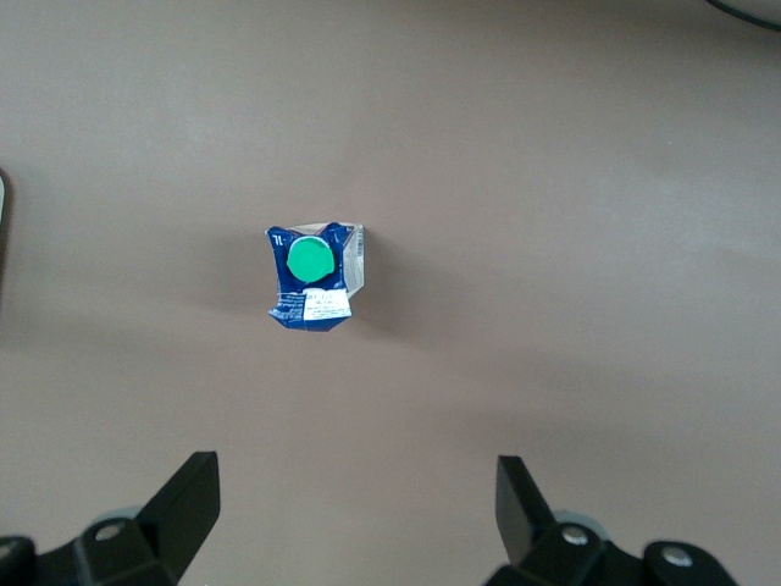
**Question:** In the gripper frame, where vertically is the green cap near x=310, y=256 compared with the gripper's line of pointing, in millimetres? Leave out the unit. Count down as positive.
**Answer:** -66

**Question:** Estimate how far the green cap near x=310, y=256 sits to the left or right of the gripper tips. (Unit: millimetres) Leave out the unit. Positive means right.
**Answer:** -49

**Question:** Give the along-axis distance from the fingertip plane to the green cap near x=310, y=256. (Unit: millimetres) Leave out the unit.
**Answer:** 195

